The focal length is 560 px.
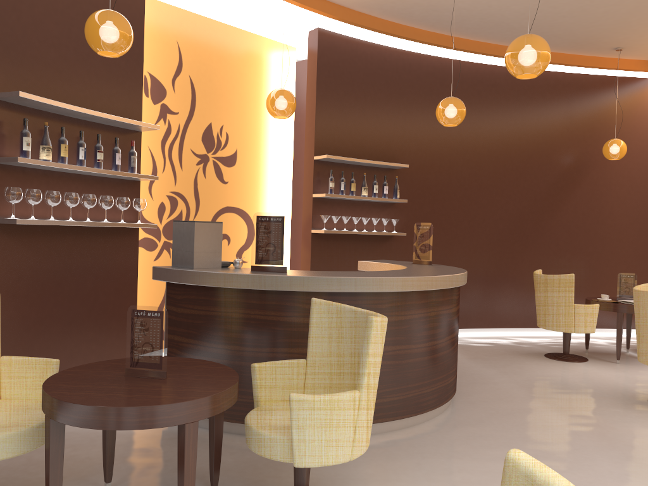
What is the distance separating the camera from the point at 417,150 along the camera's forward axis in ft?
24.5

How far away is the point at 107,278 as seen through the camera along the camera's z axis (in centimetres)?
485

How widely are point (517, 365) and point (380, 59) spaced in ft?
13.4

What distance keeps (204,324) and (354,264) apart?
3.44m

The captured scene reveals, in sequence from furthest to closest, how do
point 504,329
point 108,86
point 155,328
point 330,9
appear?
point 504,329, point 330,9, point 108,86, point 155,328

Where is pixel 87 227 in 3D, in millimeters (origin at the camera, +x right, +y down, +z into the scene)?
(-1967, -129, 4659)

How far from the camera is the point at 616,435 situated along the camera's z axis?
158 inches

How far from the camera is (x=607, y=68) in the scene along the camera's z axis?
800 centimetres

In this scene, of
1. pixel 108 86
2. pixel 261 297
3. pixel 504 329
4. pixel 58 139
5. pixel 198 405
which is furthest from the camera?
pixel 504 329

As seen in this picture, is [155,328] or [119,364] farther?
[119,364]

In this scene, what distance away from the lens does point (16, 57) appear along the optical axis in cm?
405

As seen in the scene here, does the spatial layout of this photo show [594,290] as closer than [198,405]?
No

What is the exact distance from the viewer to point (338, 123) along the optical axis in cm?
685

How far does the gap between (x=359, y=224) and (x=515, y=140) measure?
2.73 metres

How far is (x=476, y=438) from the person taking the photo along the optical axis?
12.7 ft

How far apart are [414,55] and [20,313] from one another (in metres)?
5.60

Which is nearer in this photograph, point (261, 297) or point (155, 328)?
point (155, 328)

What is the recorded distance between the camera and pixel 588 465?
3.48 meters

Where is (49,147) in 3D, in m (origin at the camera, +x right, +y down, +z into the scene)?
(-2.03, -0.70, 4.15)

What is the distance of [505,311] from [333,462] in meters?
6.05

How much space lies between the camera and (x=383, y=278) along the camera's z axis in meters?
3.78

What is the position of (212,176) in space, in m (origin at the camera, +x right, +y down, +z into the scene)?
(-1.30, -0.77, 6.55)

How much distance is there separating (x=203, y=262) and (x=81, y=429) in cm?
138
